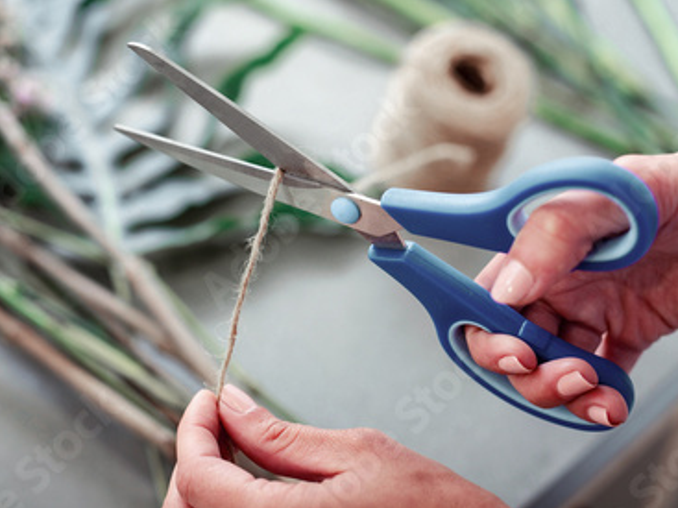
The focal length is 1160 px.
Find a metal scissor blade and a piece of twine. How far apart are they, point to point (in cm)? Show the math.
Metal scissor blade: at (242, 122), depth ≈ 42.4 cm
Piece of twine: at (250, 274), depth ≈ 42.1 cm
Difference in the image plane ≈ 5.5 cm
Depth difference = 42.4 - 42.1 = 0.3 cm
Straight-line distance = √(difference in the image plane² + depth difference²) = √(5.5² + 0.3²) = 5.5 cm
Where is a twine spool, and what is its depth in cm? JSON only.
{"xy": [453, 108], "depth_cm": 55.0}
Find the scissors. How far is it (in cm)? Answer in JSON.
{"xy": [433, 220], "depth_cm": 40.2}
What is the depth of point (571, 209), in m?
0.387
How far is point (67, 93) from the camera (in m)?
0.612
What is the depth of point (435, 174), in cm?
58.7
